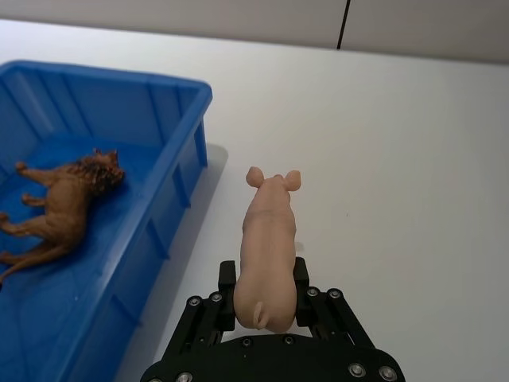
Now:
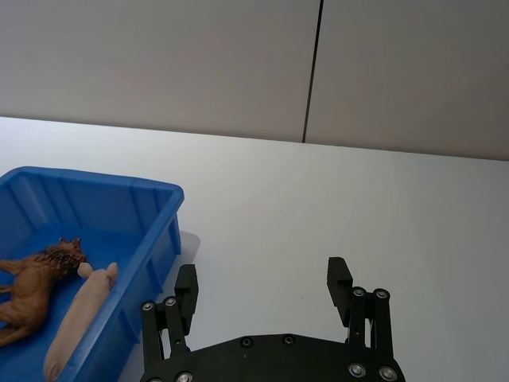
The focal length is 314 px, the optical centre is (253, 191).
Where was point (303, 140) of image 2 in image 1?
[338, 46]
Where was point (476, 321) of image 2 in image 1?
out of view
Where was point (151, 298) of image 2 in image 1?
[178, 212]
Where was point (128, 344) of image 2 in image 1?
[157, 260]
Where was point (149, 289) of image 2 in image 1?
[176, 201]
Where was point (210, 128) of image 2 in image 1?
[229, 33]
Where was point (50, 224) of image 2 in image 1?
[57, 134]
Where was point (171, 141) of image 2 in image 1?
[186, 47]
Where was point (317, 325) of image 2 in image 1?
[363, 244]
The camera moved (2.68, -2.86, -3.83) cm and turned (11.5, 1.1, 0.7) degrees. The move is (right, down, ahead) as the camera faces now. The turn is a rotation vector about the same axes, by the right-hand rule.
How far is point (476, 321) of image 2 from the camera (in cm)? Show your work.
Match in image 1: out of view, so can't triangulate
Depth ≈ 28.0 cm
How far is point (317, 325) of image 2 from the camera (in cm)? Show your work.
Match in image 1: (363, 244)
Lens distortion: small
Corrected for the turn = (363, 244) rotated by (-11.5, -1.1, -0.7) degrees = (363, 310)
Parallax in x = 363 − 317 = 46 px
Pixels from centre = 363 − 253 = 110 px
Depth = (focal length × move right − pixels from centre × move ahead) / parallax = (314 × 2.68 − 110 × (-3.83)) / 46 = (841.52 − (-421.3)) / 46 = 1262.82 / 46 = 27.5 cm
